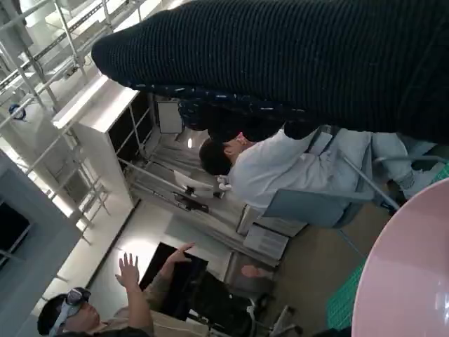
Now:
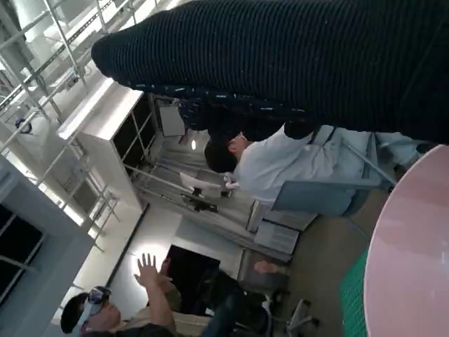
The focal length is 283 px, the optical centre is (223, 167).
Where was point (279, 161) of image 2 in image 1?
[274, 168]
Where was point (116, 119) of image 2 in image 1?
[113, 112]
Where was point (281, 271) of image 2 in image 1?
[268, 276]
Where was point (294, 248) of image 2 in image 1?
[282, 254]
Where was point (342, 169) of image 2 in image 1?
[336, 181]
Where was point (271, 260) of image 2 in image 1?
[259, 264]
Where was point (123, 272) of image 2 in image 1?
[110, 266]
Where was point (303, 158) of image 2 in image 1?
[298, 167]
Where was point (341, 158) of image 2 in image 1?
[336, 170]
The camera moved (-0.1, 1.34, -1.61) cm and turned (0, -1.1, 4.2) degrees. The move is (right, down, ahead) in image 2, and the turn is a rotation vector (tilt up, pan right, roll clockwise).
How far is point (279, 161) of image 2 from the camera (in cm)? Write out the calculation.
In image 1: (274, 168)
Lens distortion: small
With the camera's turn undone = (274, 168) rotated by (0, 1.1, -4.2) degrees = (280, 164)
Shift in y = 164 - 161 = 3 px, too small to triangulate
Depth ≈ 134.3 cm
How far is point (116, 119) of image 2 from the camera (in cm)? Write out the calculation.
In image 1: (113, 112)
Lens distortion: small
With the camera's turn undone = (113, 112) rotated by (0, 1.1, -4.2) degrees = (116, 120)
Shift in y = 120 - 119 = 1 px, too small to triangulate
Depth ≈ 314.2 cm
